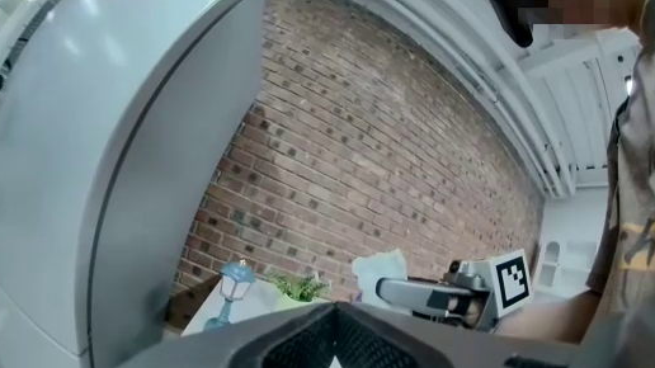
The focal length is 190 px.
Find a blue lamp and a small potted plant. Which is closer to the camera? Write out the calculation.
Blue lamp: pixel (236, 276), depth ≈ 34.4 cm
Small potted plant: pixel (298, 292), depth ≈ 57.8 cm
Comparison: 34.4 < 57.8
Answer: blue lamp
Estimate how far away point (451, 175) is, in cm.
111.4
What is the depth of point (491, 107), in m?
1.26
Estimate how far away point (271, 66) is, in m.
0.75
